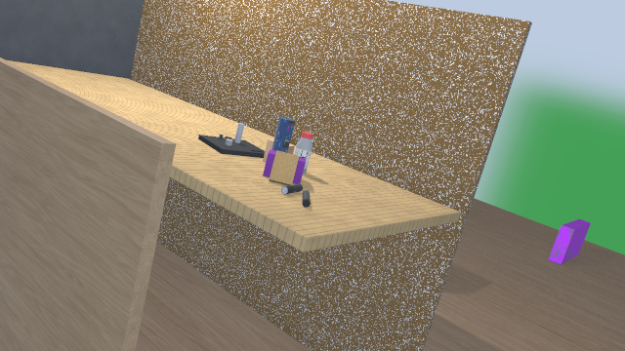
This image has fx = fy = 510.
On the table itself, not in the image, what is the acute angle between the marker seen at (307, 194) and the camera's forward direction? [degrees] about 5 degrees
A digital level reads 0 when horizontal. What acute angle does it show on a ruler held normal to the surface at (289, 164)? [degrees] about 31 degrees
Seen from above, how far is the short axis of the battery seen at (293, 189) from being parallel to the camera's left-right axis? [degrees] about 27 degrees
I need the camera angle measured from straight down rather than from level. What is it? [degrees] about 78 degrees
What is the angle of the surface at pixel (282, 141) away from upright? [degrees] about 0 degrees
